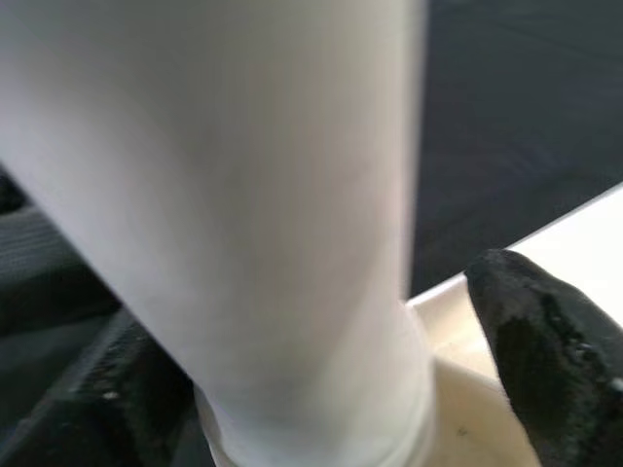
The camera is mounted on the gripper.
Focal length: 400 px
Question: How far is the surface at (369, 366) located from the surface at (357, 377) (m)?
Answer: 0.003 metres

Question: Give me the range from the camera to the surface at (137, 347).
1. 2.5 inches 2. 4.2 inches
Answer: 1. 2.5 inches

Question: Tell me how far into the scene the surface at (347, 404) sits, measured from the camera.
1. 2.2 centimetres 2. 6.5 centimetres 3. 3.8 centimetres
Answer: 2. 6.5 centimetres

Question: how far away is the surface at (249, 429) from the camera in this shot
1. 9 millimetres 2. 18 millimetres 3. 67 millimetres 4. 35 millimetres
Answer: 3. 67 millimetres

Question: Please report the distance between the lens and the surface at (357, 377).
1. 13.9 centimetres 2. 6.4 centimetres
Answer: 2. 6.4 centimetres

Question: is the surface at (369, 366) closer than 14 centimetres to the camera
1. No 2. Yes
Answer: 2. Yes

